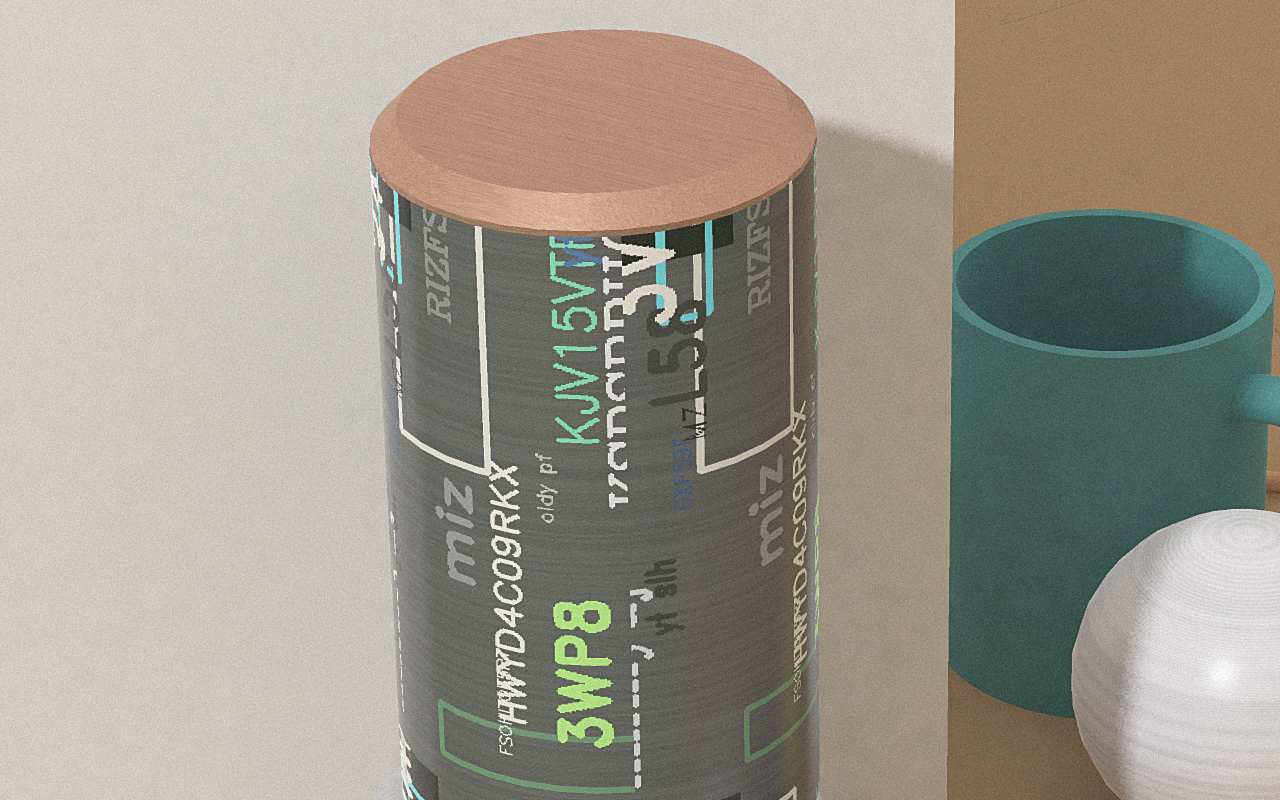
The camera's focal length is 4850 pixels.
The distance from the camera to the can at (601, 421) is 70.1 centimetres.
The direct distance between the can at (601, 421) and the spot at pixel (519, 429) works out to 1.2 centimetres.
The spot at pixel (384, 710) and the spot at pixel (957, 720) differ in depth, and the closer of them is the spot at pixel (384, 710).
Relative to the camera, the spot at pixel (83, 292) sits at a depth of 76.7 centimetres.
